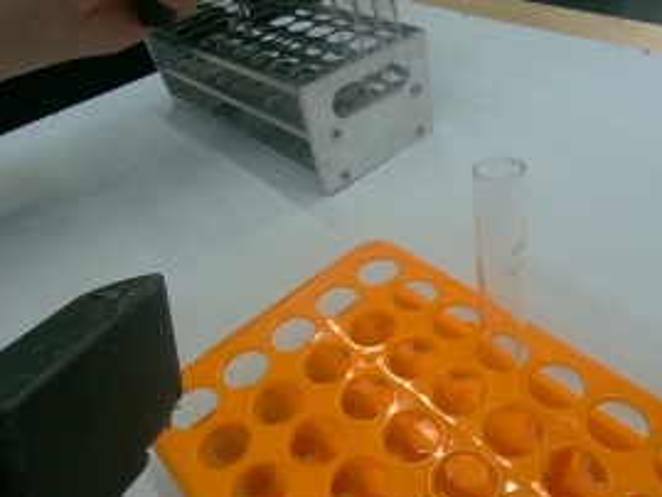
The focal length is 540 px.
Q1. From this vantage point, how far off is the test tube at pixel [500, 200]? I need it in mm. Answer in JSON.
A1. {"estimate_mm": 148}

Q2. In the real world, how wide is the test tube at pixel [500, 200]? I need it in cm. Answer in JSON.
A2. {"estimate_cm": 1.4}

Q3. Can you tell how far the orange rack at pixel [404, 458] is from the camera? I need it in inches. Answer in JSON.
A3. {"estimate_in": 6.7}

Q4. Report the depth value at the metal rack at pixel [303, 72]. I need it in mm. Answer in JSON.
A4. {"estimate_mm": 325}

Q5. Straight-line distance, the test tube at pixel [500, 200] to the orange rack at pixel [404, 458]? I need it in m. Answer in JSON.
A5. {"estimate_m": 0.085}

